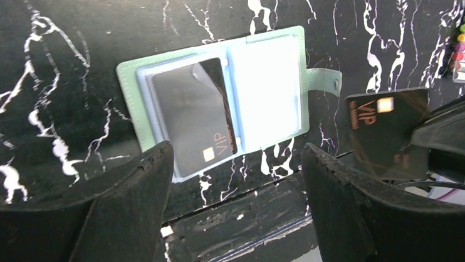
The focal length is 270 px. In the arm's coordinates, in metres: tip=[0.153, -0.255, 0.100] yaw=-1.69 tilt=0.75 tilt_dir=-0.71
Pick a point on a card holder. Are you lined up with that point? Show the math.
Card holder: at (217, 97)
Going straight down, the gripper lands at: (195, 114)
Error right in the image ≈ 0.018 m
Error up in the image ≈ 0.012 m
Image right, in the arm's axes = (cos(yaw), sin(yaw)) = (cos(-1.69), sin(-1.69)) = (-0.119, -0.993)
Image up, in the arm's axes = (-sin(yaw), cos(yaw)) = (0.993, -0.119)
Move = error right × image right + error up × image up = 0.018 × (-0.119, -0.993) + 0.012 × (0.993, -0.119) = (0.010, -0.019) m
New position = tip + move = (0.153, -0.255) + (0.010, -0.019) = (0.163, -0.274) m
Length of the move = √(0.010² + (-0.019)²) = 0.021 m
Lined up (within 0.02 m)? 0.021 ≥ 0.02, so no
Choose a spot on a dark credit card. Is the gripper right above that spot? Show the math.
Dark credit card: at (386, 114)
Going straight down, the gripper lands at: (195, 114)
Error right in the image ≈ 0.119 m
Error up in the image ≈ 0.004 m
Image right, in the arm's axes = (cos(yaw), sin(yaw)) = (cos(-1.69), sin(-1.69)) = (-0.119, -0.993)
Image up, in the arm's axes = (-sin(yaw), cos(yaw)) = (0.993, -0.119)
Move = error right × image right + error up × image up = 0.119 × (-0.119, -0.993) + 0.004 × (0.993, -0.119) = (-0.010, -0.119) m
New position = tip + move = (0.153, -0.255) + (-0.010, -0.119) = (0.143, -0.374) m
Length of the move = √((-0.010)² + (-0.119)²) = 0.119 m
Lined up (within 0.02 m)? 0.119 ≥ 0.02, so no
